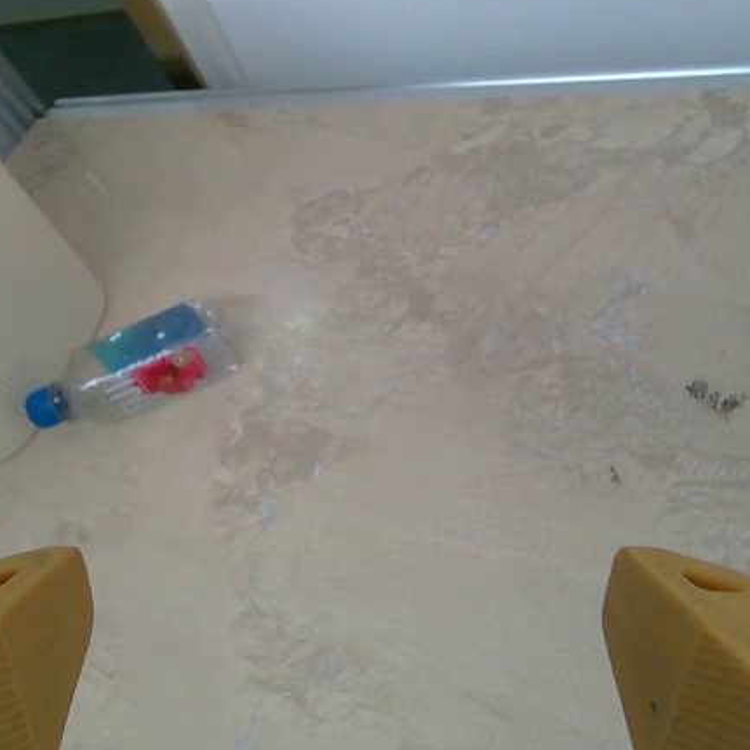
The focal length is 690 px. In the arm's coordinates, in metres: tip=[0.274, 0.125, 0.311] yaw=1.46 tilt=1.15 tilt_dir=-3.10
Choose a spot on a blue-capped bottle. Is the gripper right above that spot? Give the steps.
Blue-capped bottle: pixel (140, 368)
Spot straight below the gripper: below the image
Offset right in the image: about -0.242 m
Offset up in the image: about 0.250 m
Image right, in the arm's axes = (cos(yaw), sin(yaw)) = (cos(1.46), sin(1.46)) = (0.111, 0.994)
Image up, in the arm's axes = (-sin(yaw), cos(yaw)) = (-0.994, 0.111)
Move = offset right * image right + offset up * image up = -0.242 * (0.111, 0.994) + 0.250 * (-0.994, 0.111) = (-0.275, -0.213) m
Target = tip + move = (0.274, 0.125) + (-0.275, -0.213) = (-0.001, -0.088) m
Distance to move = sqrt((-0.275)^2 + (-0.213)^2) = 0.348 m
Lined up (within 0.02 m)? 0.348 >= 0.02, so no
